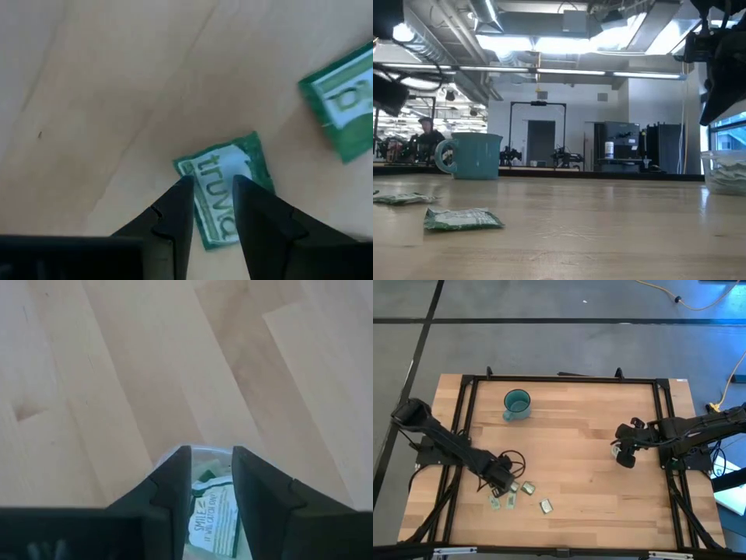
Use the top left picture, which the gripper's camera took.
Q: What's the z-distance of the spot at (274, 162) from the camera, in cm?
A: 11.7 centimeters
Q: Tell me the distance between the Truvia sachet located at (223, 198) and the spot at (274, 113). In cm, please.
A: 4.6 centimeters
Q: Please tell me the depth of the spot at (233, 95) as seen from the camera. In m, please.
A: 0.107 meters
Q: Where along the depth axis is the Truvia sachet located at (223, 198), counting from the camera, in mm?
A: 122 millimeters
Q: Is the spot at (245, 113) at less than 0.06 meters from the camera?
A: no
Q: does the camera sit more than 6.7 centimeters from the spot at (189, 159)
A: yes
